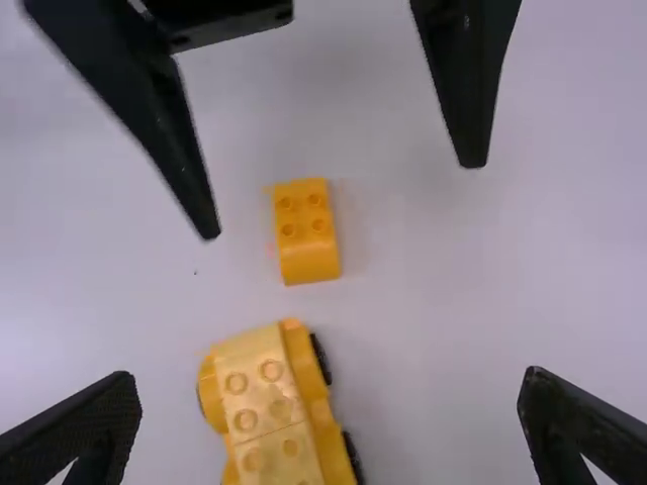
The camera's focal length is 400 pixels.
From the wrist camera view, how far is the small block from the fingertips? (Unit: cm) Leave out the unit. 12.5
